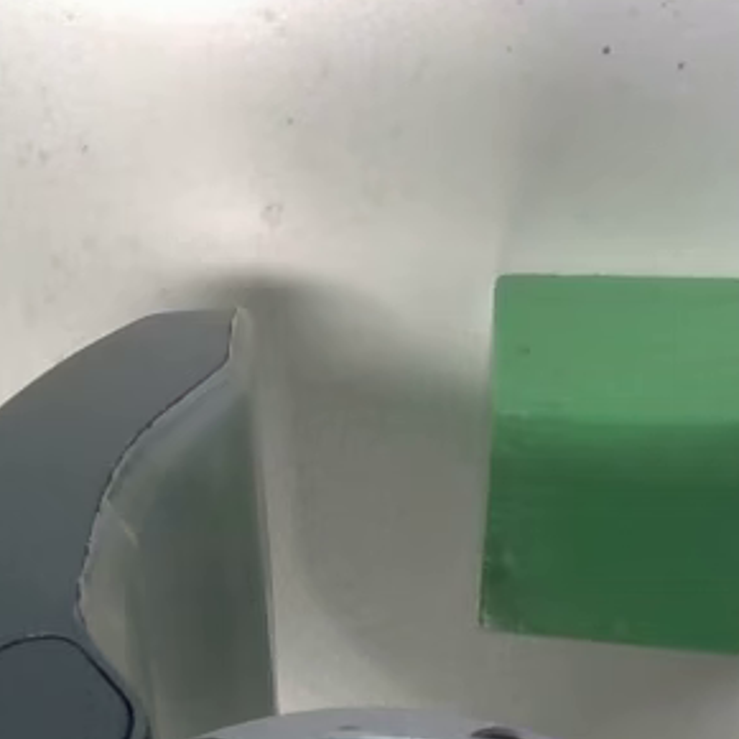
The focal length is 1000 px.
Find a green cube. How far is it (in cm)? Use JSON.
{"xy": [653, 462], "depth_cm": 12.5}
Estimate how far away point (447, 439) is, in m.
0.177
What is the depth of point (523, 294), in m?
0.149
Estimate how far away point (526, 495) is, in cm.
13.2
